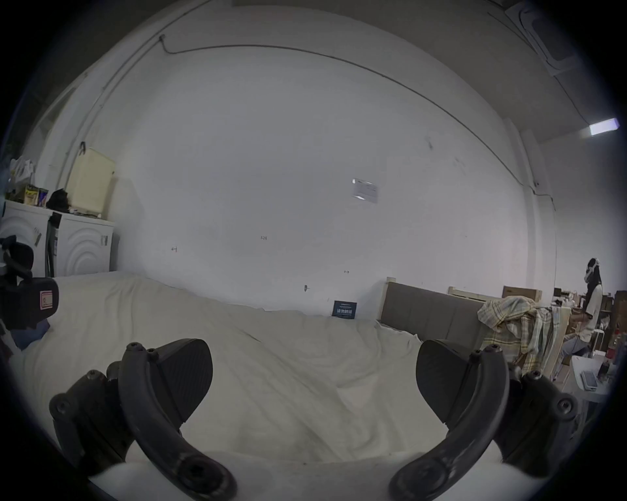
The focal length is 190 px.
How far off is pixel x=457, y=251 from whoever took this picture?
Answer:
Roughly 152.4 cm
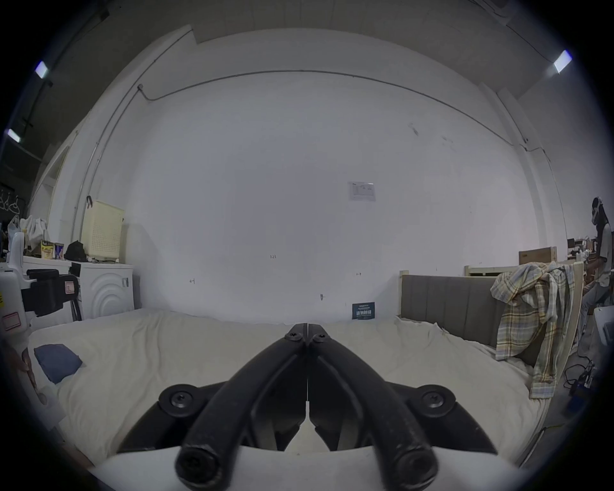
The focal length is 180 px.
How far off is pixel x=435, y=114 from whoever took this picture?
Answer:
Roughly 152.4 cm
